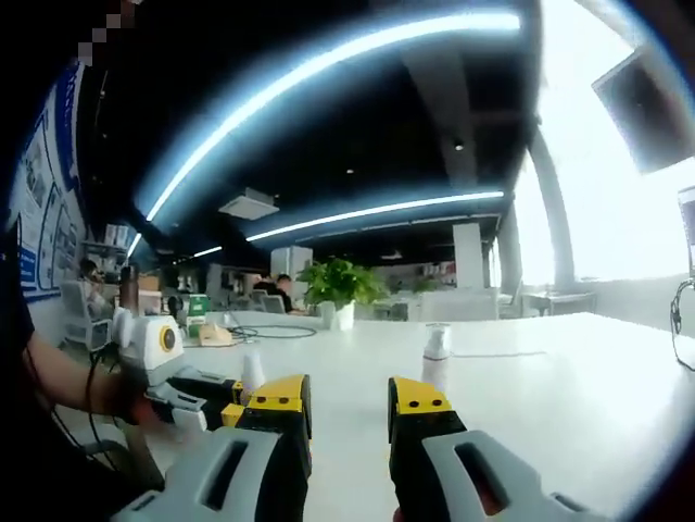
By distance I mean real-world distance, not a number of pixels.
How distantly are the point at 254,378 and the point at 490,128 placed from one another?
3260 millimetres

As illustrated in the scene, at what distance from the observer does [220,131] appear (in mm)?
1863

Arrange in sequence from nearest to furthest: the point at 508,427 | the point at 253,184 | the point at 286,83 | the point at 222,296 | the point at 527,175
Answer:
the point at 508,427
the point at 286,83
the point at 527,175
the point at 253,184
the point at 222,296

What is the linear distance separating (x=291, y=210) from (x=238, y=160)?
172.3 centimetres

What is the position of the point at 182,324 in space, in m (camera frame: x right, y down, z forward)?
(-0.613, 0.196, 0.621)

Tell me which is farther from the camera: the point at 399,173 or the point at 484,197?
the point at 484,197

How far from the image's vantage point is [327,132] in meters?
2.441

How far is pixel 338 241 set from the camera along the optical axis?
5947 mm

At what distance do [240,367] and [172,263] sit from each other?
20.692ft

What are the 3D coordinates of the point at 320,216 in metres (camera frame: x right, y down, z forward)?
(-0.773, -1.080, 4.709)

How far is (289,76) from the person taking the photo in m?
1.375

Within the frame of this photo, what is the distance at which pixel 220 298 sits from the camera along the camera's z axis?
5.063m

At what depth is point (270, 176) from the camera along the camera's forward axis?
128.09 inches

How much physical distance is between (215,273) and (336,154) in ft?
14.439

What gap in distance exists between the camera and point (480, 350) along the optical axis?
20.92 inches

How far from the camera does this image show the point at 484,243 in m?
5.429

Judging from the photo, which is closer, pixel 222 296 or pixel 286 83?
pixel 286 83

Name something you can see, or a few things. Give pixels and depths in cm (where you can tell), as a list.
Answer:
- cable (285,336)
- potted plant (338,286): 94.3 cm
